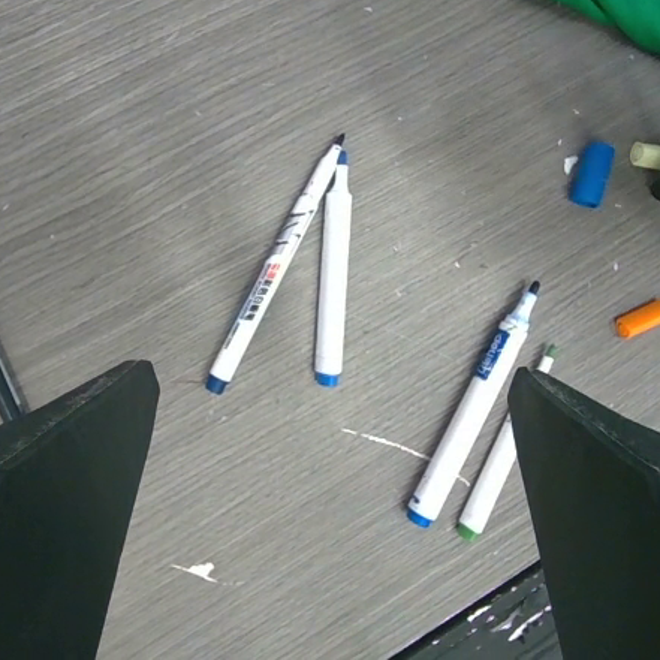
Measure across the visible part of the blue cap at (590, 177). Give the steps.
Actual size ≈ 3.4 cm
Opposite edges: (583, 206), (599, 142)
Apparent size = sqrt((599 - 583)^2 + (206 - 142)^2) = 66 px
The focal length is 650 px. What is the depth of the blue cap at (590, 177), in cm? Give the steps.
Depth = focal length * actual size / apparent size = 650 * 3.4 / 66 = 33.5 cm
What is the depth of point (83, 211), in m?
0.284
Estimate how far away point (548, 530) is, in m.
0.123
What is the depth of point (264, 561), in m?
0.321
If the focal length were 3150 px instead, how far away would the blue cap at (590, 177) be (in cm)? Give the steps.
Depth = focal length * actual size / apparent size = 3150 * 3.4 / 66 = 162.3 cm
